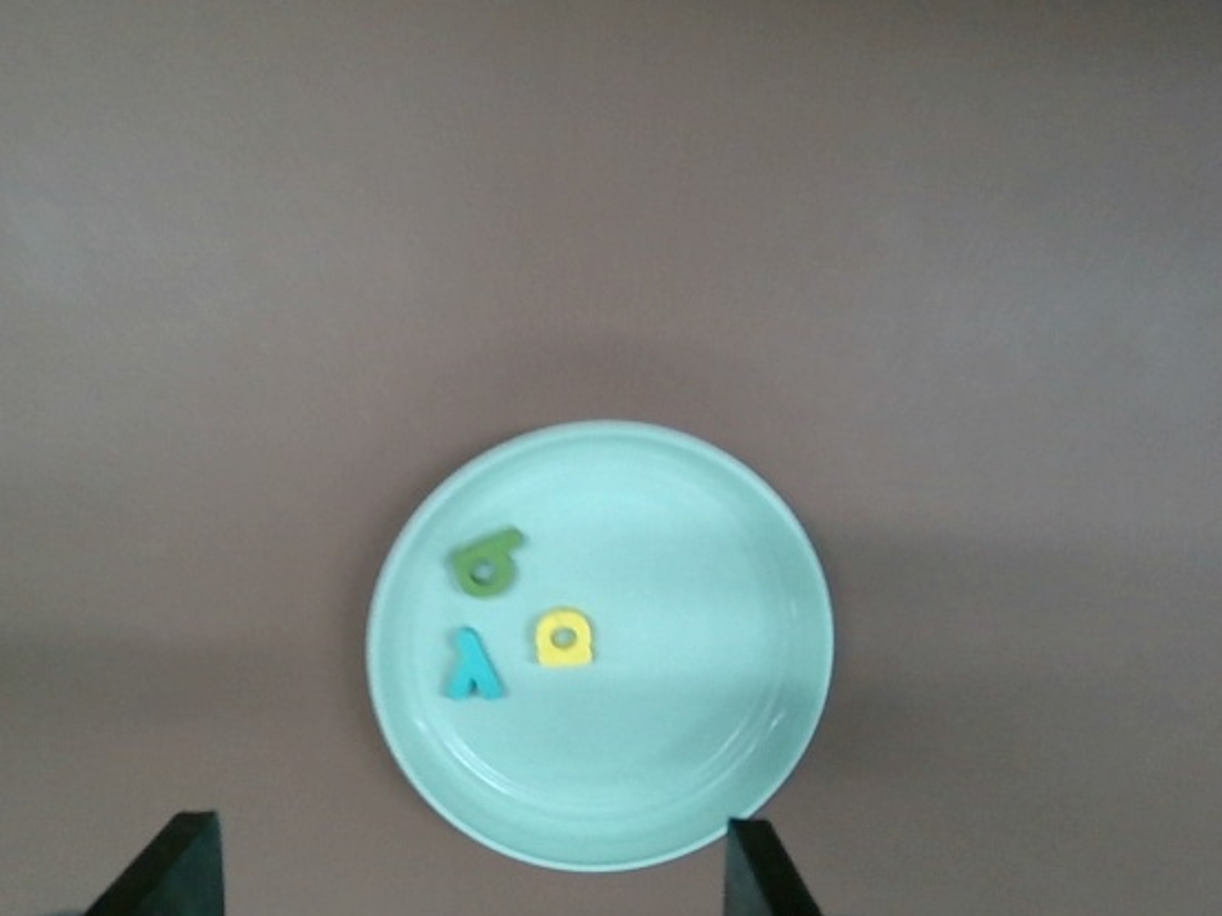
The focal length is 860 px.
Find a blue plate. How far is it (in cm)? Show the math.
Pixel: (599, 637)
Edge pixels: (376, 702), (826, 589)
Size in pixels = √((826 - 376)² + (702 - 589)²) = 464 px
Real size ≈ 19.7 cm
Distance from the camera = focal length · real size / size in pixels = 860 · 19.7 / 464 = 36.5 cm
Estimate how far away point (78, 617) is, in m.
0.383
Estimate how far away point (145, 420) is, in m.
0.370
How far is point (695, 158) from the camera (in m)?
0.360
